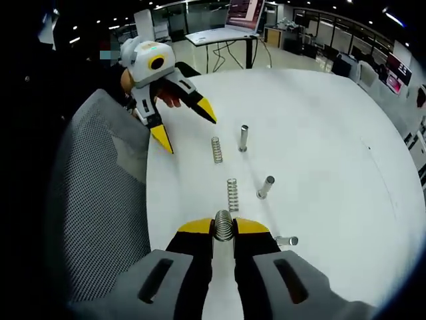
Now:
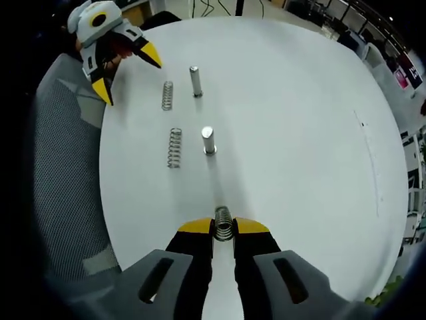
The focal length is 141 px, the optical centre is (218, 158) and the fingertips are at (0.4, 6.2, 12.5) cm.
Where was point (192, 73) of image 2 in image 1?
[243, 131]
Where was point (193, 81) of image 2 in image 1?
[242, 137]
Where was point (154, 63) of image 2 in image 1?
[209, 118]
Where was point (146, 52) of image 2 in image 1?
[203, 107]
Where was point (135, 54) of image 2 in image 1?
[188, 106]
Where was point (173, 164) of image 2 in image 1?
[233, 208]
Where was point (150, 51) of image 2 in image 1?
[206, 107]
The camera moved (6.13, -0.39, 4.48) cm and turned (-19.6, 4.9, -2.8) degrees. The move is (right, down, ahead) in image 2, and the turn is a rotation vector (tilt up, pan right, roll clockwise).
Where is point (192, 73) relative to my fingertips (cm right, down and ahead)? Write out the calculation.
Same point in image 1: (243, 131)
Lens distortion: too large to triangulate
Depth ≈ 15.5 cm
Right of the camera ≈ -3.3 cm
Down from the camera ≈ -10.9 cm
Offset = (right, down, depth) - fingertips = (-3.3, -10.9, 15.5) - (0.4, 6.2, 12.5) = (-3.7, -17.1, 3.0) cm
Between the fingers? no
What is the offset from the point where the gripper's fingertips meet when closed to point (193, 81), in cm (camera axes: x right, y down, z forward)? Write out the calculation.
Same point in image 1: (242, 137)
Lens distortion: too large to triangulate
Depth ≈ 17.1 cm
Right of the camera ≈ -3.4 cm
Down from the camera ≈ -10.6 cm
Offset = (right, down, depth) - fingertips = (-3.4, -10.6, 17.1) - (0.4, 6.2, 12.5) = (-3.8, -16.8, 4.6) cm
Between the fingers? no
